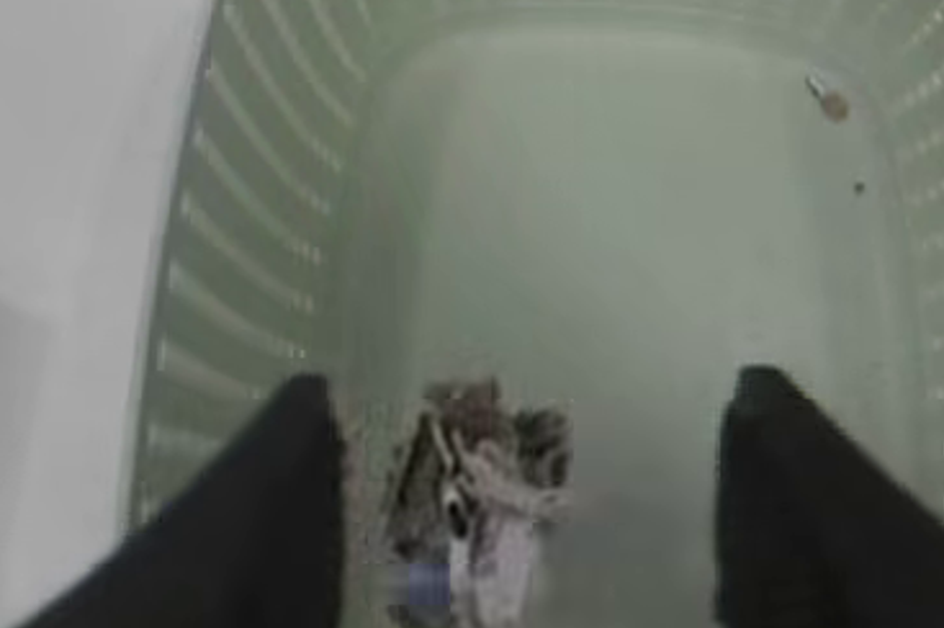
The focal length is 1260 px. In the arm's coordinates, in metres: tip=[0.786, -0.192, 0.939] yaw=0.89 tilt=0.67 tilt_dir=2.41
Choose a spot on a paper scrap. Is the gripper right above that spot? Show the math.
Paper scrap: at (472, 528)
Going straight down, the gripper lands at: (488, 439)
Offset right in the image: about -0.003 m
Offset up in the image: about -0.018 m
Image right, in the arm's axes = (cos(yaw), sin(yaw)) = (cos(0.89), sin(0.89)) = (0.629, 0.777)
Image up, in the arm's axes = (-sin(yaw), cos(yaw)) = (-0.777, 0.629)
Move = offset right * image right + offset up * image up = -0.003 * (0.629, 0.777) + (-0.018) * (-0.777, 0.629) = (0.012, -0.014) m
Target = tip + move = (0.786, -0.192) + (0.012, -0.014) = (0.798, -0.206) m
Distance to move = sqrt(0.012^2 + (-0.014)^2) = 0.018 m
Lined up (within 0.02 m)? 0.018 < 0.02, so yes
